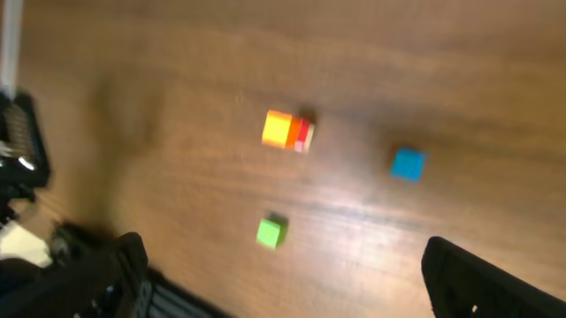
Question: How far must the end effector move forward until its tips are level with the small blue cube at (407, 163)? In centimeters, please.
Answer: 17.4 cm

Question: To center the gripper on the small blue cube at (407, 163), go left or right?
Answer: right

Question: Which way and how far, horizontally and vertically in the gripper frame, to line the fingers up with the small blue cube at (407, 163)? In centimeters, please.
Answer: right 11.8 cm, down 6.0 cm

